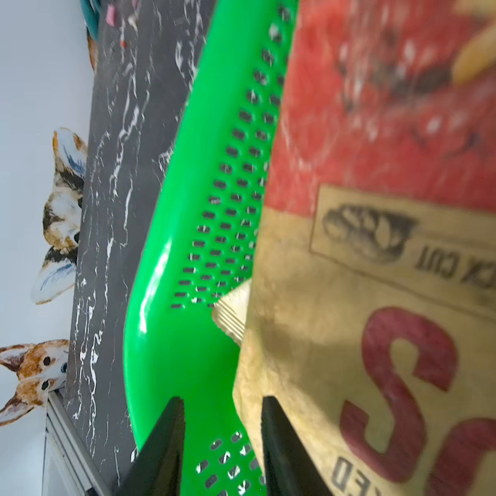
| fingertips to the basket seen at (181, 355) along approach axis (inches) | 2.3 |
| end effector lateral offset to the basket (inches; positive means right) | -1.0 |
